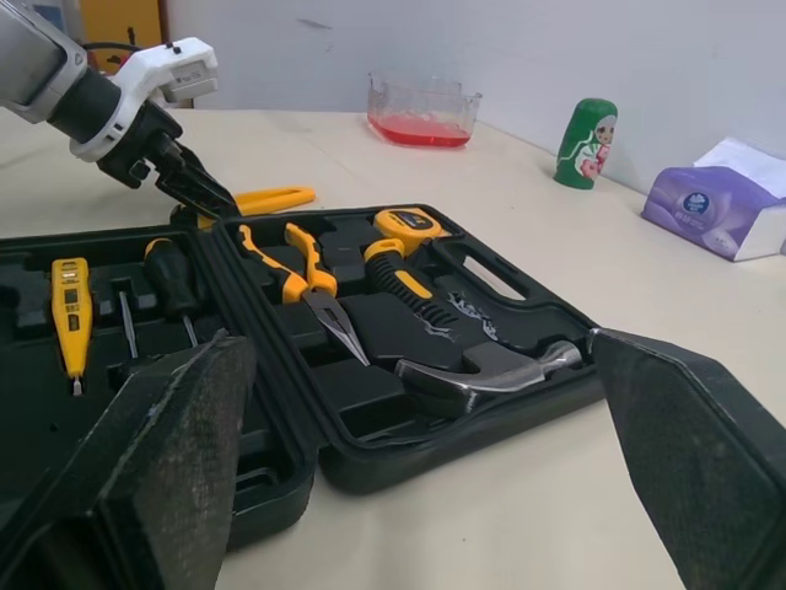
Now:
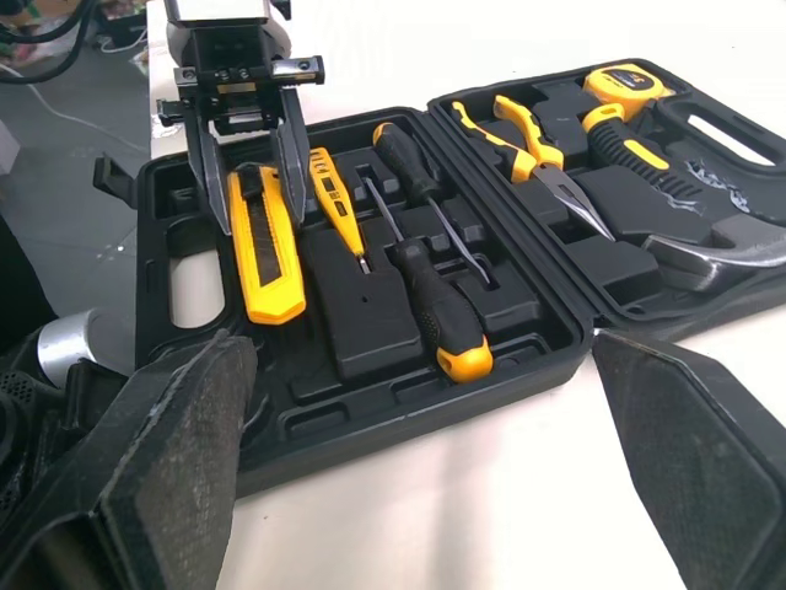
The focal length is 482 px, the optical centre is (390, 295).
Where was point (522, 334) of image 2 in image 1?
[250, 470]
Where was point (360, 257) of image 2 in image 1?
[75, 378]
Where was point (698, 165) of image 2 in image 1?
[459, 296]
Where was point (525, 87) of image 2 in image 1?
[316, 219]
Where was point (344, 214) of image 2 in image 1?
[75, 329]
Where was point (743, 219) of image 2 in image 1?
[491, 346]
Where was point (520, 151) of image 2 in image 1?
[292, 275]
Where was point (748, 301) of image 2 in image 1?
[487, 426]
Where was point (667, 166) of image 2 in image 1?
[430, 296]
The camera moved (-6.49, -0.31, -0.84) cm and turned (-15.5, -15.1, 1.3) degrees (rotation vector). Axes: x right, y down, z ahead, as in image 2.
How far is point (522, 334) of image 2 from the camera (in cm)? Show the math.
Same point in image 1: (250, 470)
Lens distortion: small
Corrected for the turn = (250, 470) rotated by (15.5, 15.1, -1.3) degrees = (388, 330)
Parallax in x = 388 - 522 = -134 px
Pixels from centre = 388 - 390 = -2 px
Depth = (focal length * move right - pixels from centre * move ahead) / parallax = (482 * (-6.49) - (-2) * (-0.84)) / (-134) = (-3128.18 - 1.68) / (-134) = -3129.86 / (-134) = 23.4 cm
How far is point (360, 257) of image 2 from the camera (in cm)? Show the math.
Same point in image 1: (75, 378)
Lens distortion: small
Corrected for the turn = (75, 378) rotated by (15.5, 15.1, -1.3) degrees = (236, 249)
Parallax in x = 236 - 360 = -124 px
Pixels from centre = 236 - 390 = -154 px
Depth = (focal length * move right - pixels from centre * move ahead) / parallax = (482 * (-6.49) - (-154) * (-0.84)) / (-124) = (-3128.18 - 129.36) / (-124) = -3257.54 / (-124) = 26.3 cm
